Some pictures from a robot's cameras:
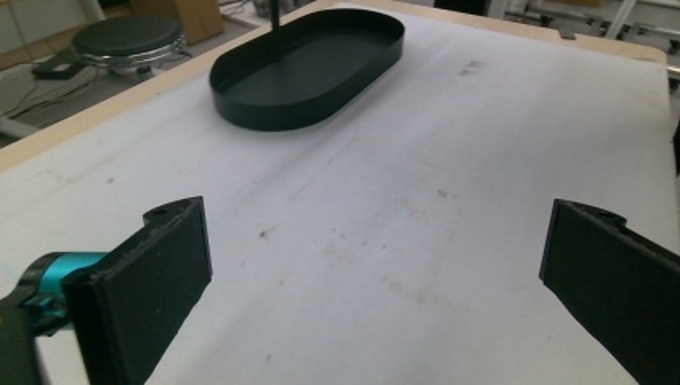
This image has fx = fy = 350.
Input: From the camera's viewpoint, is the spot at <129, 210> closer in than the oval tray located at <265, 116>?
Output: Yes.
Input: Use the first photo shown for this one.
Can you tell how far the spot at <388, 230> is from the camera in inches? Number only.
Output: 10.2
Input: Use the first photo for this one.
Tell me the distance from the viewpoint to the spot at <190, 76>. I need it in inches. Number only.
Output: 17.0
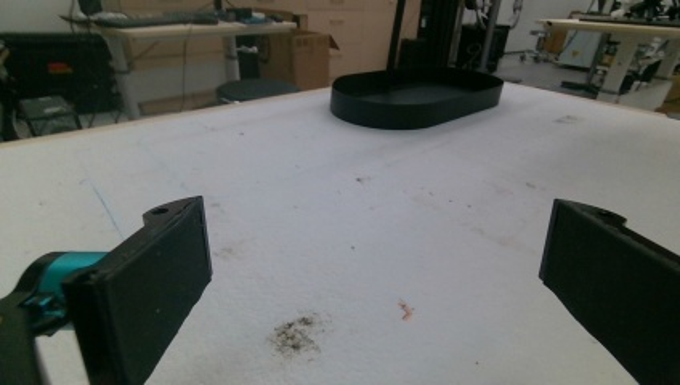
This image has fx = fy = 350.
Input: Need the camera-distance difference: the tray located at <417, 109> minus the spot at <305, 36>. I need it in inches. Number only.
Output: -69.7
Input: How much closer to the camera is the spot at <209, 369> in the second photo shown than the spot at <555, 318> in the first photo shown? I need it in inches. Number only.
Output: 2.6
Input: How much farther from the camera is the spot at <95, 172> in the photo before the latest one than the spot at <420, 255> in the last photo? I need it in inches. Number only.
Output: 3.8
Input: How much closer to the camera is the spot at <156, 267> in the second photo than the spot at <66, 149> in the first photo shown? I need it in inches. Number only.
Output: 10.4
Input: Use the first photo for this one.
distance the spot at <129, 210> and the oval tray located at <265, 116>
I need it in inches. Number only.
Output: 5.6
